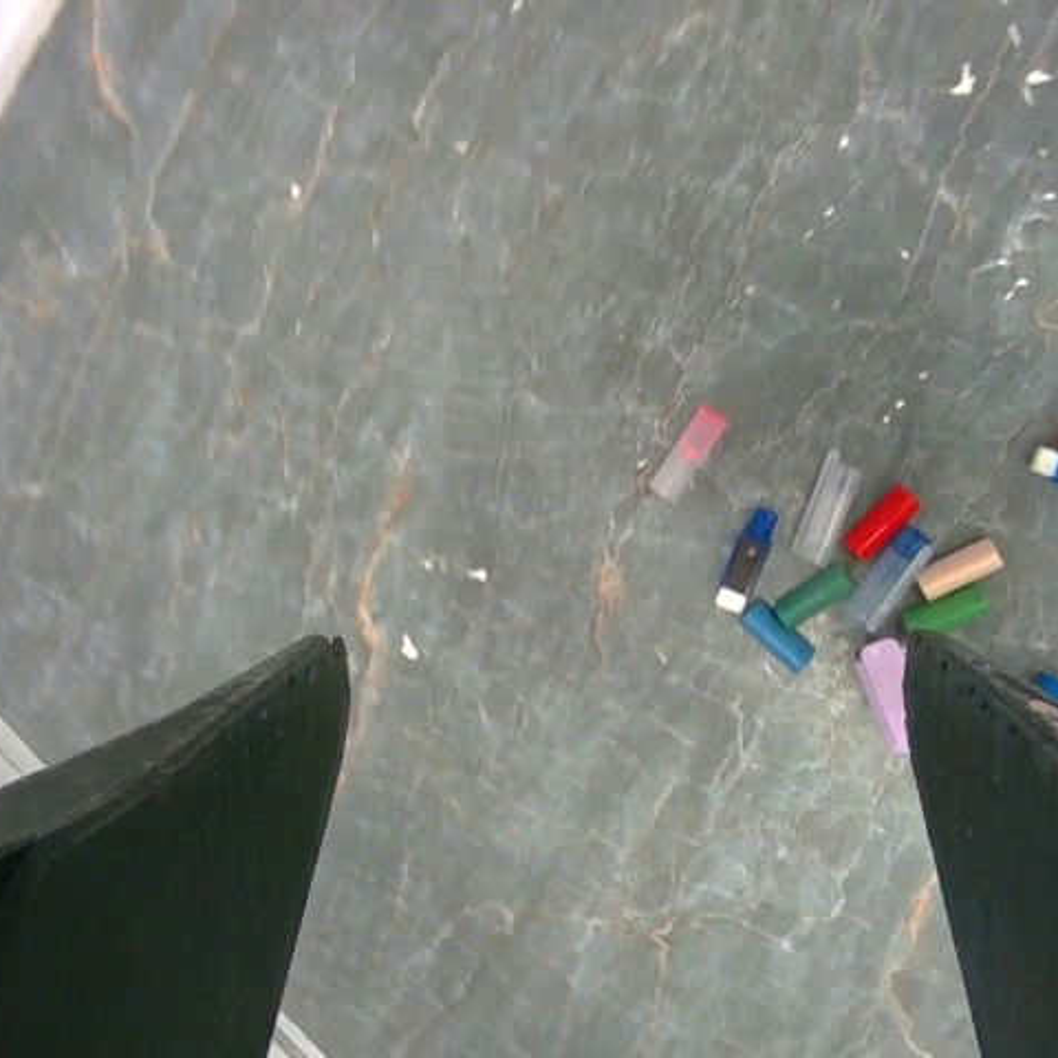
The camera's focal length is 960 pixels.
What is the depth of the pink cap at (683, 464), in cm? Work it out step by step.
Actual span ~ 3.9 cm
Edge pixels: (662, 496), (718, 412)
Span in the image = sqrt((718 - 662)**2 + (496 - 412)**2) = 101 px
Depth = focal length * actual span / span in the image = 960 * 3.9 / 101 = 37.1 cm
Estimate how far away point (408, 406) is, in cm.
40.7
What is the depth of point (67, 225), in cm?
44.3
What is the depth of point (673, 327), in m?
0.38
